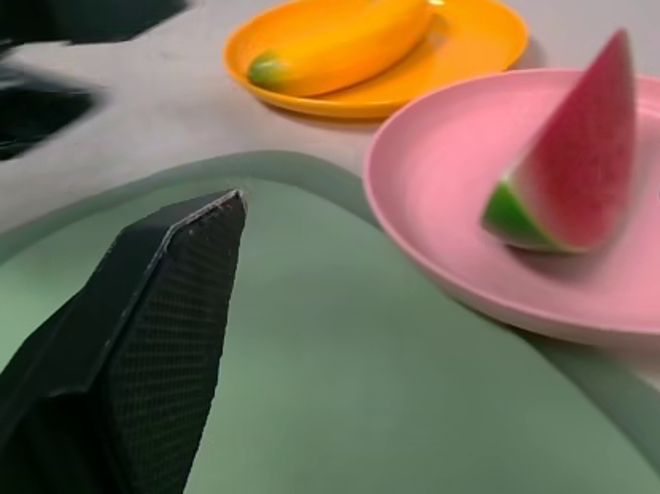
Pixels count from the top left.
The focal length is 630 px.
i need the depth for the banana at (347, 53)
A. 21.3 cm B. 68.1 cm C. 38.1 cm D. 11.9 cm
C
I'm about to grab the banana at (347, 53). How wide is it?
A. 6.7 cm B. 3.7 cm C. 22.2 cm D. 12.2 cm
B
